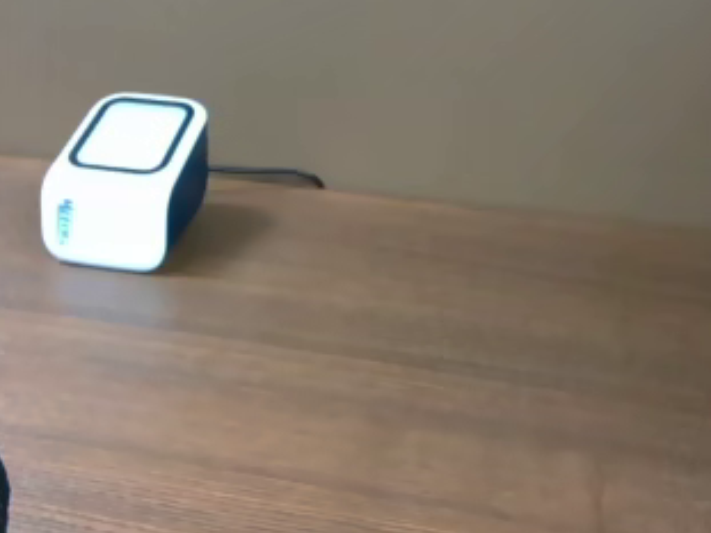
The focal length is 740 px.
> Any idea how far the surface at (x=44, y=275) is from the surface at (x=69, y=17)? Answer in cm.
24.5 cm
> Tell me the distance from the camera to the surface at (x=259, y=12). Answer in cm.
58.2 cm
> What distance separates the surface at (x=44, y=275) from the camera? Answer in cm.
49.7 cm
> What depth would a depth sensor at the camera report for the surface at (x=179, y=158)? Answer in cm.
50.5 cm
